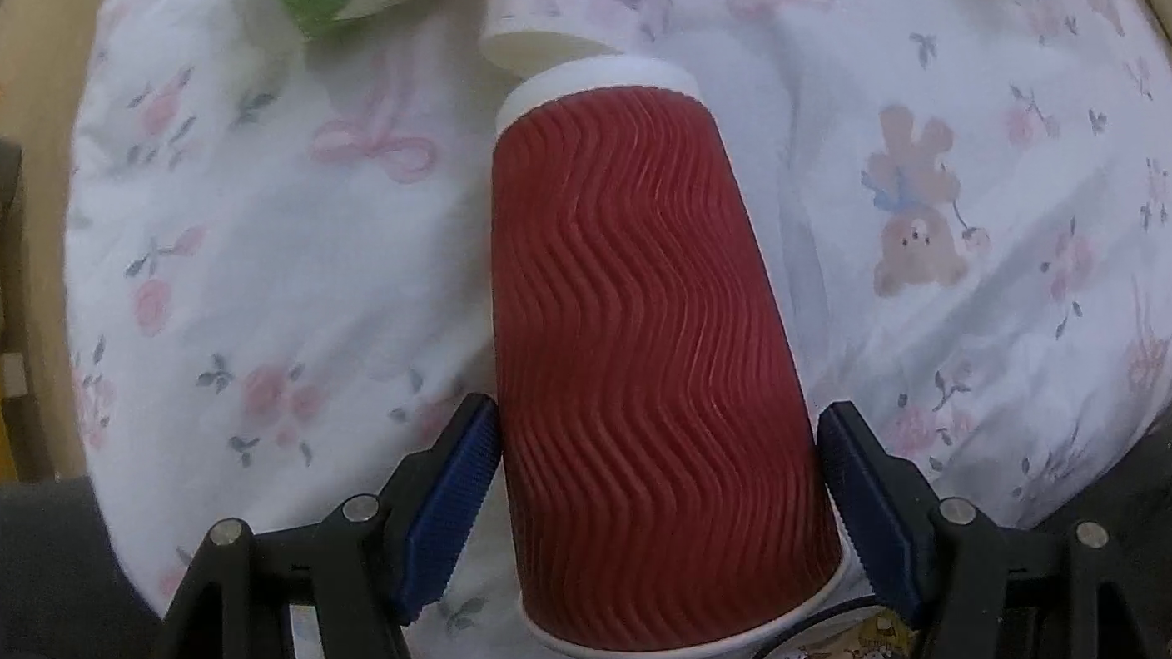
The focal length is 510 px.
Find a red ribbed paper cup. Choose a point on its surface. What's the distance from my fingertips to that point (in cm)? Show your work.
Where the fingertips would meet: pixel (657, 407), depth ≈ 13.1 cm
Red ribbed paper cup: pixel (671, 507), depth ≈ 8.2 cm
Ahead = object depth - fingertip depth = 8.2 - 13.1 = -4.9 cm
Right of the fingertips ≈ 0.3 cm
Down from the fingertips ≈ 0.6 cm
Straight-line distance = sqrt(ahead^2 + right^2 + down^2) = sqrt((-4.9)^2 + 0.3^2 + 0.6^2) = 4.9 cm
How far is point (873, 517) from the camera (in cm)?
7.5
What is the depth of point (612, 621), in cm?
7.6
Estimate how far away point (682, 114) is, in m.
0.11
